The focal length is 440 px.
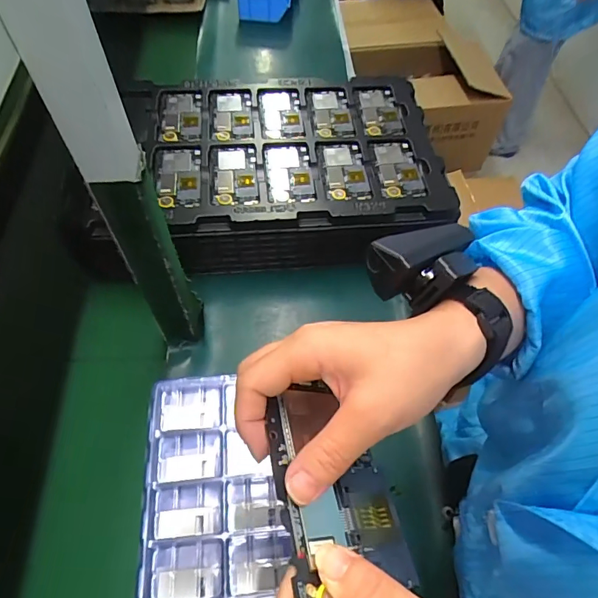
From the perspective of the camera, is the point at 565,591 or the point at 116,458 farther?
the point at 116,458

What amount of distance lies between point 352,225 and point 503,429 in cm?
38.1

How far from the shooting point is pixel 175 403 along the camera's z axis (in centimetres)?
45.0

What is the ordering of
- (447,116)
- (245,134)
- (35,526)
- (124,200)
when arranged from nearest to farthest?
(124,200)
(35,526)
(245,134)
(447,116)

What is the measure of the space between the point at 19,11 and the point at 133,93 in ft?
1.630

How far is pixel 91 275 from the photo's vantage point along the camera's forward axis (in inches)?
24.89

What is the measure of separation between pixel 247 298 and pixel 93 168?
0.360 m

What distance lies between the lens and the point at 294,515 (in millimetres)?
200

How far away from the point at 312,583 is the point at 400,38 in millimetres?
1576

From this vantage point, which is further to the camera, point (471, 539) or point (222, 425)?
point (222, 425)

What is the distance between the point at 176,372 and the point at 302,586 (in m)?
0.455

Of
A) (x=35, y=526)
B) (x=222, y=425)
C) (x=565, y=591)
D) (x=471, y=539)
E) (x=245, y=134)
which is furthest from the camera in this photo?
(x=245, y=134)

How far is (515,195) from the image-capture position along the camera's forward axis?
49.84 inches

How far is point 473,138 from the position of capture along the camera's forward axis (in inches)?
50.31

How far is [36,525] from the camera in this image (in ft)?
1.862

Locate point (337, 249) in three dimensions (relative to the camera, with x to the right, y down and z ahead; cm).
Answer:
(5.9, -7.5, 67.9)

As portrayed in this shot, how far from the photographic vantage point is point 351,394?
8.14 inches

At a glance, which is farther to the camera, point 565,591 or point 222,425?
point 222,425

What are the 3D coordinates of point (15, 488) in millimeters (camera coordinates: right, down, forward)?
(-366, 244, 570)

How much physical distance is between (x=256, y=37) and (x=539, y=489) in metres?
1.126

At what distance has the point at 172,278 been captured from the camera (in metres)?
0.483

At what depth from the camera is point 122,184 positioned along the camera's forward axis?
36.2 cm

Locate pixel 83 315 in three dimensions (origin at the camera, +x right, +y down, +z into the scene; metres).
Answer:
(-0.304, 0.024, 0.622)
